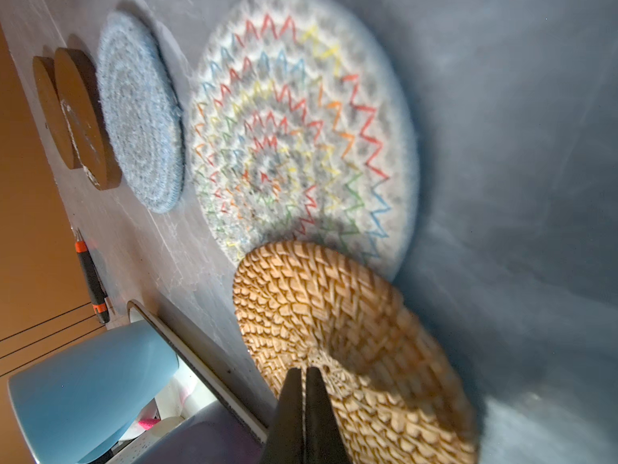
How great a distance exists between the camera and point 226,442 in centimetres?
16.4

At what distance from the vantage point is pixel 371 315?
7.8cm

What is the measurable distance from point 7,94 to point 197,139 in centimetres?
60.1

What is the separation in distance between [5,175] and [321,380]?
2.254 ft

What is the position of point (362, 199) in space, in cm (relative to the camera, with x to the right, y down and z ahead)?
(1.5, -0.9, 7.9)

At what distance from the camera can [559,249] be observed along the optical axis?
57 millimetres

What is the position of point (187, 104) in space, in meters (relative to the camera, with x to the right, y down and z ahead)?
(-0.062, -0.060, 0.134)

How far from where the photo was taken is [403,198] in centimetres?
7.1

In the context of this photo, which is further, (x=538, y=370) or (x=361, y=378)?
(x=361, y=378)

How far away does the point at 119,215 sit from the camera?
0.273 metres

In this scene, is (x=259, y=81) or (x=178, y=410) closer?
(x=259, y=81)

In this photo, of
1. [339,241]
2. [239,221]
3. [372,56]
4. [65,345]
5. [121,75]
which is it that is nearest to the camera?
[372,56]

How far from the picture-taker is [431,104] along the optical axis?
6.5cm

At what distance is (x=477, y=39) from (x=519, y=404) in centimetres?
8.5

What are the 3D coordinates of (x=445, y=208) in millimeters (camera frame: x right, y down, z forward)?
(35, -6, 69)

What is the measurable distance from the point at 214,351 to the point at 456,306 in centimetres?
18.4

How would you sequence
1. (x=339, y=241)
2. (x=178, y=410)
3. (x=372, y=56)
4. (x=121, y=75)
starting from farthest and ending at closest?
(x=178, y=410) → (x=121, y=75) → (x=339, y=241) → (x=372, y=56)

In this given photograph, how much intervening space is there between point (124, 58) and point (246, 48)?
0.359 feet

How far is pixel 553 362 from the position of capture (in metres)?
0.064

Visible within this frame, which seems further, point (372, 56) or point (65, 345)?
point (65, 345)

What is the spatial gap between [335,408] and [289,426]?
0.048 meters

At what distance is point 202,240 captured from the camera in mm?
167

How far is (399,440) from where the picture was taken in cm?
9.2
